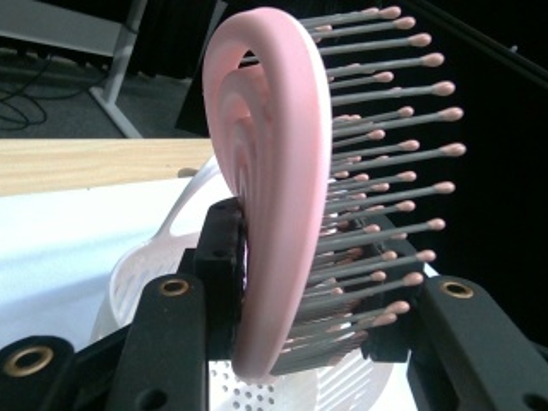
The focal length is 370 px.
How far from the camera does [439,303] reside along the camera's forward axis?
0.069 meters

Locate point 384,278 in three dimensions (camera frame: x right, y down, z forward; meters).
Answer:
(0.024, 0.016, 0.081)

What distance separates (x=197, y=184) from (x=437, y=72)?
3.925ft

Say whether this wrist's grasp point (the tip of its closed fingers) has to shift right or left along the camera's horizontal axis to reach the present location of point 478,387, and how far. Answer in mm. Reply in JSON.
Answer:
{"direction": "right", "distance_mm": 23}

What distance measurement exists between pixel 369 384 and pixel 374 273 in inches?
4.90

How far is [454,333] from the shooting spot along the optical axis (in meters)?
0.062

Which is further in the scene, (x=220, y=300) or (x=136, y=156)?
(x=136, y=156)

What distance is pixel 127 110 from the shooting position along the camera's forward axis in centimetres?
176.7

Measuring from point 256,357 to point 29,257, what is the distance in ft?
0.748

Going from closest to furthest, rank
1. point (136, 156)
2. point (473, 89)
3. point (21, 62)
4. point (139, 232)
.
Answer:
point (139, 232), point (136, 156), point (473, 89), point (21, 62)

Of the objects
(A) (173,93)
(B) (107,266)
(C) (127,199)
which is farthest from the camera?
(A) (173,93)

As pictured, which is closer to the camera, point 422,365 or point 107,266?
point 422,365

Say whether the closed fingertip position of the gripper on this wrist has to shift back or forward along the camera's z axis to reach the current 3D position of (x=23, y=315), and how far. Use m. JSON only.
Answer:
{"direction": "forward", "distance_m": 0.093}

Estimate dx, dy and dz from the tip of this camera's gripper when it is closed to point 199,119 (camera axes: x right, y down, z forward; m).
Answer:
(-0.336, -0.389, 1.509)

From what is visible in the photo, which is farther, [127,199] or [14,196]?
[127,199]

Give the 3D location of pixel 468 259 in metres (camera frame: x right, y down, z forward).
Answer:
(0.609, 0.169, 1.188)

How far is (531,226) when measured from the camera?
3.596 ft

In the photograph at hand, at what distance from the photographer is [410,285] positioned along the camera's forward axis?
79 millimetres

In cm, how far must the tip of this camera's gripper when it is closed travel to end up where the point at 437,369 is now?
5.5

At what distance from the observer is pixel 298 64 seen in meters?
0.059

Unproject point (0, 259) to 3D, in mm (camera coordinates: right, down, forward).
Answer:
(-172, 34, 224)

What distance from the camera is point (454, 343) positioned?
2.39 inches

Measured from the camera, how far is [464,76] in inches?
43.74

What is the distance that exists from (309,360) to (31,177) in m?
0.329

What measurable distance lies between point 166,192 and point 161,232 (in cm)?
21.6

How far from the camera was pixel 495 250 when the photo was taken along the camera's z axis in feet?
3.767

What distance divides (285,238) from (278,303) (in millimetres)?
12
